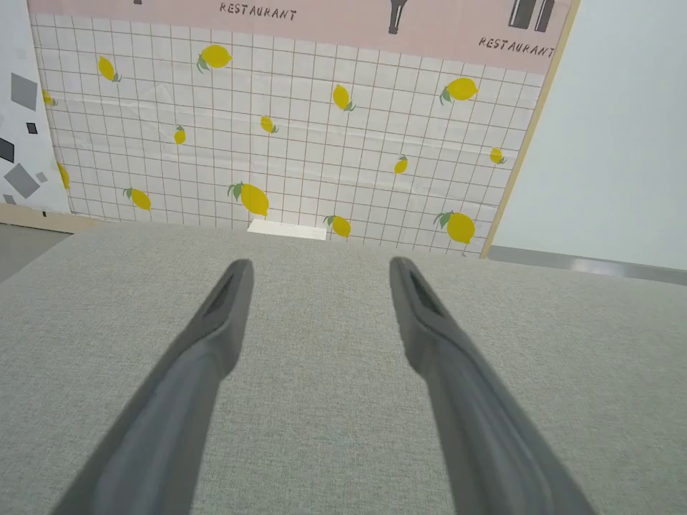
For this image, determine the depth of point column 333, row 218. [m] Around 1.001 meters
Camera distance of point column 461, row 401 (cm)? Around 6.8 centimeters
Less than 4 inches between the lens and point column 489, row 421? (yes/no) Yes
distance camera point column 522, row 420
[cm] Around 6.4 centimeters
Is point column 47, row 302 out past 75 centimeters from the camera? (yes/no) No
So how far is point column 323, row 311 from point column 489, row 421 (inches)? Around 11.1 inches
